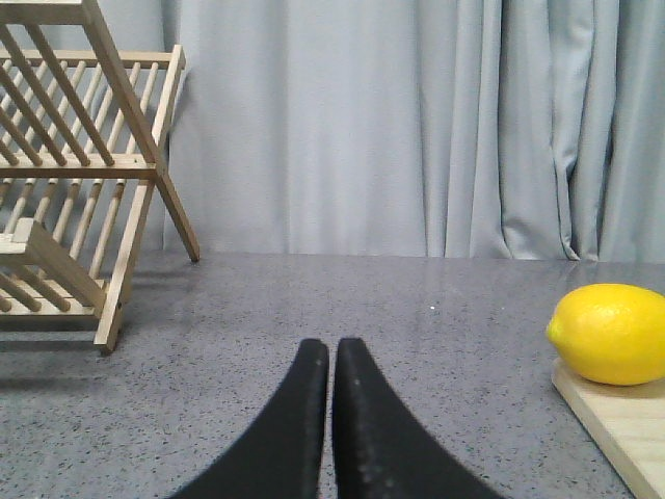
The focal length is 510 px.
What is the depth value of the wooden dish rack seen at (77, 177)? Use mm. 497mm
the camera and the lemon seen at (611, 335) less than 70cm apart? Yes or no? Yes
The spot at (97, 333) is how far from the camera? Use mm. 417mm
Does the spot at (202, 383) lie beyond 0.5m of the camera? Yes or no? No
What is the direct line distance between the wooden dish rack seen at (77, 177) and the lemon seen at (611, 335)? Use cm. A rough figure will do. 47cm
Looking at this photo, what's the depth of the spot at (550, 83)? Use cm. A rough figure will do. 65cm
